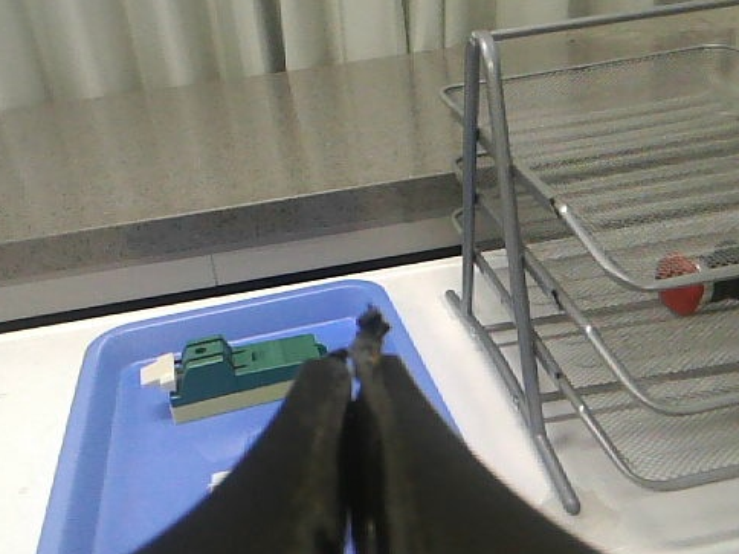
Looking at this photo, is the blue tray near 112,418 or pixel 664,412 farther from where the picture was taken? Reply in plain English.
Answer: Out of the blue tray near 112,418 and pixel 664,412, the one further from the camera is the blue tray near 112,418.
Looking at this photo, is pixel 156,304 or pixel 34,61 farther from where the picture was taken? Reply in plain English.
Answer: Out of pixel 156,304 and pixel 34,61, the one further from the camera is pixel 34,61.
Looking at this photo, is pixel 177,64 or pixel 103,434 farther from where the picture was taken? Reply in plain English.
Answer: Out of pixel 177,64 and pixel 103,434, the one further from the camera is pixel 177,64.
